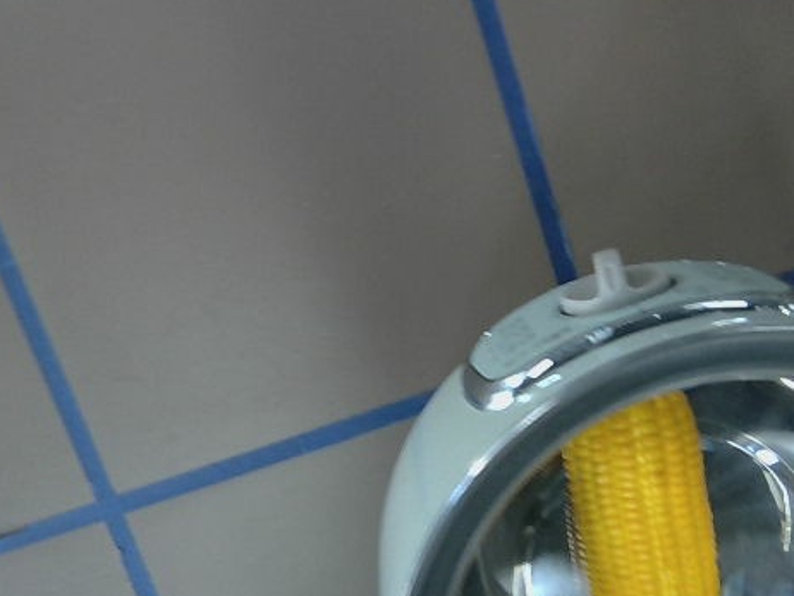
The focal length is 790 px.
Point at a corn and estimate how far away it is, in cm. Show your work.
Position in the image: (641, 517)
Edges: (591, 591), (717, 572)
Apparent span = √((717 - 591)² + (591 - 572)²) = 127 px
Physical span ≈ 4.8 cm
Distance = focal length × physical span / apparent span = 790 × 4.8 / 127 = 29.9 cm
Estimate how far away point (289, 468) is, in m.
0.376
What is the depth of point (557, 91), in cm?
35.0
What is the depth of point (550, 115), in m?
0.351
